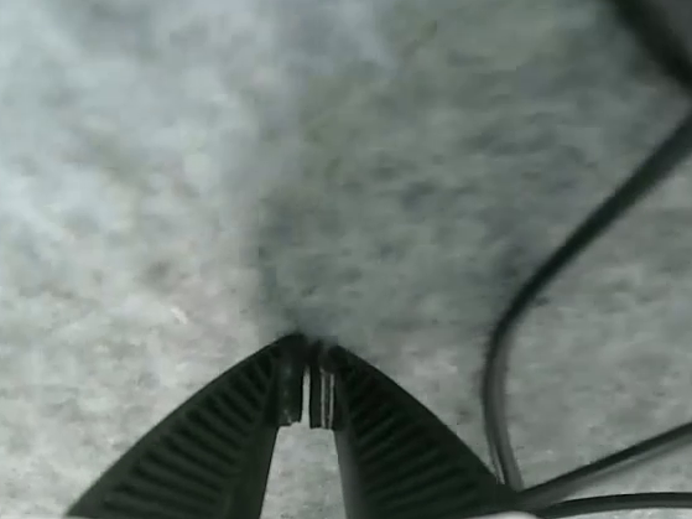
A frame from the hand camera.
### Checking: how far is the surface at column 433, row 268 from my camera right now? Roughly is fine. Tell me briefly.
Roughly 11 centimeters.

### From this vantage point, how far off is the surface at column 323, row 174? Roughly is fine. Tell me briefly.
I'd say 10 centimeters.

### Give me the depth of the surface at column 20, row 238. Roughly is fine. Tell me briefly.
11 centimeters or so.

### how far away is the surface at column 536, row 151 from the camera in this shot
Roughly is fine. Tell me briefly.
I'd estimate 10 centimeters.

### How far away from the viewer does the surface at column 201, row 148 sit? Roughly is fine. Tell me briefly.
Approximately 10 centimeters.

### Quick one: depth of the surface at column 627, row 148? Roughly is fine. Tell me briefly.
It's about 9 centimeters away.

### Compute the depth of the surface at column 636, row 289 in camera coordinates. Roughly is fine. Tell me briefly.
11 centimeters or so.

